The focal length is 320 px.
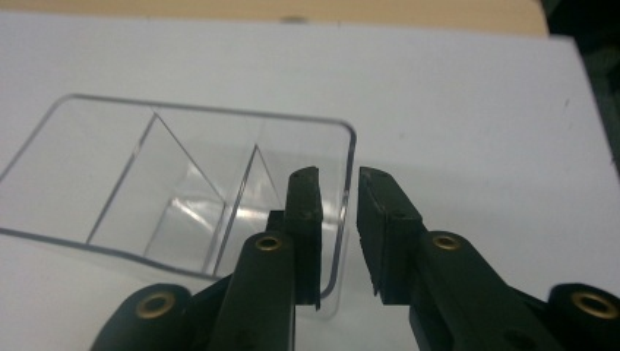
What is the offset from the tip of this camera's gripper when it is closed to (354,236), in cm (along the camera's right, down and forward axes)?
(2.0, 3.0, 9.1)

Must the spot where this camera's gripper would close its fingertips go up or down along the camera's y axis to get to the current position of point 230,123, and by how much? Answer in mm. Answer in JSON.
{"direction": "up", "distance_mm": 51}

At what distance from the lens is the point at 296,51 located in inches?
11.65

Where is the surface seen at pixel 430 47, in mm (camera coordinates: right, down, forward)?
(109, -115, 282)

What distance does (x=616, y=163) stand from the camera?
213mm

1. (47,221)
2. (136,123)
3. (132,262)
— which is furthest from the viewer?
(136,123)

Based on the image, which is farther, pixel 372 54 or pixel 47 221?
pixel 372 54

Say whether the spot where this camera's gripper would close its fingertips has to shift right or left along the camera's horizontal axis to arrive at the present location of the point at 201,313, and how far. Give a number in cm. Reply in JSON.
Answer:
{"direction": "left", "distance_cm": 3.0}

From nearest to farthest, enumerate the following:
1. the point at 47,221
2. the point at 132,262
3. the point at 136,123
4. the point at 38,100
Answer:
the point at 132,262 < the point at 47,221 < the point at 136,123 < the point at 38,100

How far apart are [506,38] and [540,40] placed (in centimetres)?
2.7

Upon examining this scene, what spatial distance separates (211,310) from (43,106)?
336 mm

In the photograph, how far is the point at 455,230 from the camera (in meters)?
0.200

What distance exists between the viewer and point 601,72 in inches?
40.73

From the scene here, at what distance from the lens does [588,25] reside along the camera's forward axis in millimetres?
934

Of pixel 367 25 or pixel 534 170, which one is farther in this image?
pixel 367 25

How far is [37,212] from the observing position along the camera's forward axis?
0.234 meters

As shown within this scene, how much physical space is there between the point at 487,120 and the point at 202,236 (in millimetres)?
224

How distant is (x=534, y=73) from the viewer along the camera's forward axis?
0.843 ft

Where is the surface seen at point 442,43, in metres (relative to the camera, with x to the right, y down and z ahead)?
(0.120, -0.120, 0.284)

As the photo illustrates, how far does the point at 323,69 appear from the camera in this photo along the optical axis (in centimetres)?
28.1

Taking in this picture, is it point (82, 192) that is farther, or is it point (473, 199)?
point (82, 192)

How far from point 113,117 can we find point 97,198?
7.9 centimetres

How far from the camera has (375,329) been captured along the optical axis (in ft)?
0.575

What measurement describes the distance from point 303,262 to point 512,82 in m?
0.262

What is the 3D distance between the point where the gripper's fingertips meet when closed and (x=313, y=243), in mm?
36

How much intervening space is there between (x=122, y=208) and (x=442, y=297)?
0.766 feet

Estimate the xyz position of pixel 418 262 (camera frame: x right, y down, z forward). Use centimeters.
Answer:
(2.5, 1.9, 7.1)
